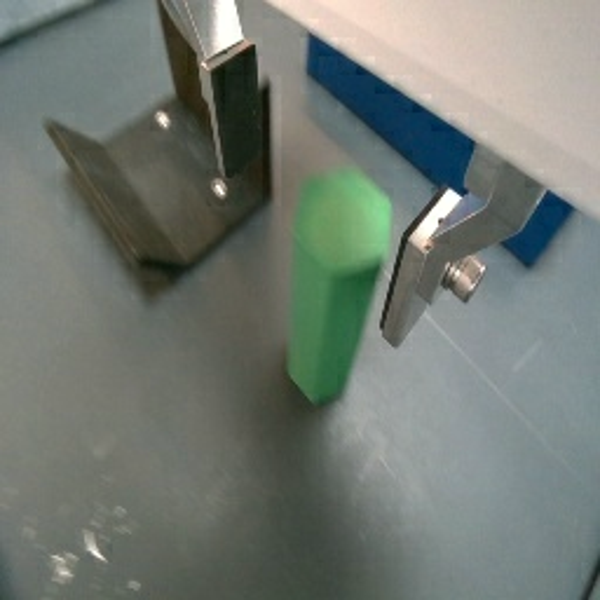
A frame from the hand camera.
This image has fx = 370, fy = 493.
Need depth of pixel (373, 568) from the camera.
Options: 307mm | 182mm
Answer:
182mm
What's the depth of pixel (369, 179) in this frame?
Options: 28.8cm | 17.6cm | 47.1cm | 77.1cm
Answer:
28.8cm
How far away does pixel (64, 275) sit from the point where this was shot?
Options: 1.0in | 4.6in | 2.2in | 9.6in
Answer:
9.6in
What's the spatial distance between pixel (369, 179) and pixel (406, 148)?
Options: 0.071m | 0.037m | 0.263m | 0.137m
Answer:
0.037m
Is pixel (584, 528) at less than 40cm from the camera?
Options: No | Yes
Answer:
Yes
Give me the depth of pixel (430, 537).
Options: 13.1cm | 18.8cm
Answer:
18.8cm
